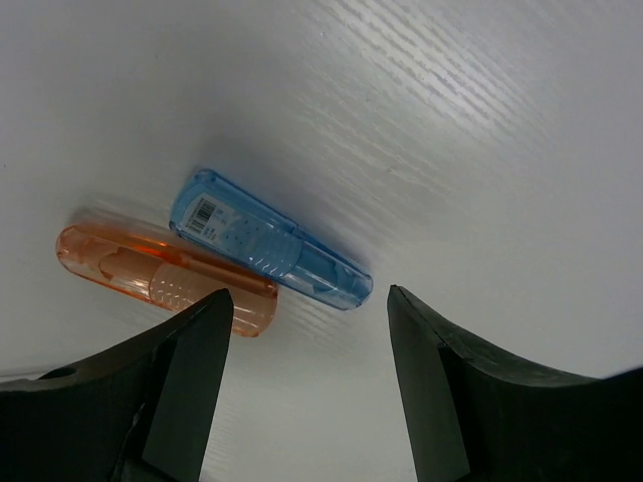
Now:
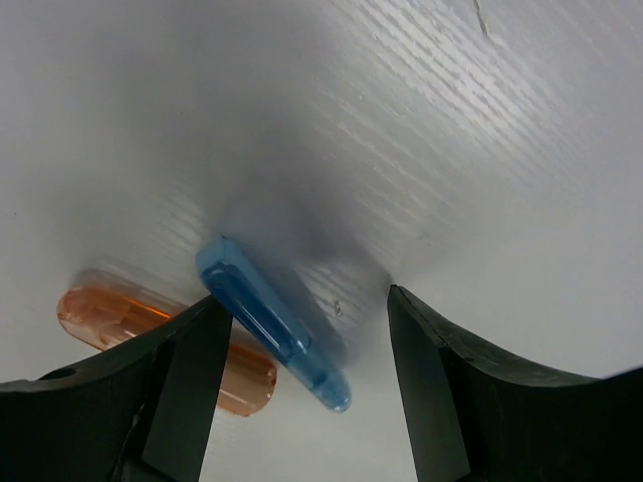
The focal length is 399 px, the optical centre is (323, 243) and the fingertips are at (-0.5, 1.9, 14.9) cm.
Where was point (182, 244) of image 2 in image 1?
[168, 176]
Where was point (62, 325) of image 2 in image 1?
[62, 264]
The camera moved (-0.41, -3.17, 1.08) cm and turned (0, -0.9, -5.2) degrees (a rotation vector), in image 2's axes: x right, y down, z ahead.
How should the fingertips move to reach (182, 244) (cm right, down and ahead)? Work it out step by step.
Match in image 1: (168, 176)
Lens distortion: small
Corrected for the turn = (168, 176) rotated by (0, 0.9, 5.2) degrees = (182, 163)
Shift in y = 163 − 244 = -81 px
Pixels from centre = 163 − 243 = -80 px
Depth = (focal length × move down − pixels from centre × move ahead) / shift = (399 × (-3.17) − (-80) × 1.08) / (-81) = (-1264.83 − (-86.4)) / (-81) = -1178.43 / (-81) = 14.5 cm
Right of the camera = (x − centre x) × depth / focal length = (182 − 323) × 14.5 / 399 = -5.1 cm
Down from the camera = (y − centre y) × depth / focal length = (244 − 243) × 14.5 / 399 = 0.0 cm
From the fingertips = (right, down, depth) − fingertips = (-5.1, 0.0, 14.5) − (-0.5, 1.9, 14.9) = (-4.6, -1.9, -0.4) cm
Is that point where the fingertips would close? maybe
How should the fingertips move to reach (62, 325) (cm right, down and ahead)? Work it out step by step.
Match in image 1: (62, 264)
Lens distortion: small
Corrected for the turn = (62, 264) rotated by (0, 0.9, 5.2) degrees = (70, 241)
Shift in y = 241 − 325 = -84 px
Pixels from centre = 241 − 243 = -2 px
Depth = (focal length × move down − pixels from centre × move ahead) / shift = (399 × (-3.17) − (-2) × 1.08) / (-84) = (-1264.83 − (-2.16)) / (-84) = -1262.67 / (-84) = 15.0 cm
Right of the camera ≈ -10.0 cm
Down from the camera ≈ 3.1 cm
From the fingertips = (right, down, depth) − fingertips = (-10.0, 3.1, 15.0) − (-0.5, 1.9, 14.9) = (-9.5, 1.2, 0.1) cm
Is that point where the fingertips would close? no
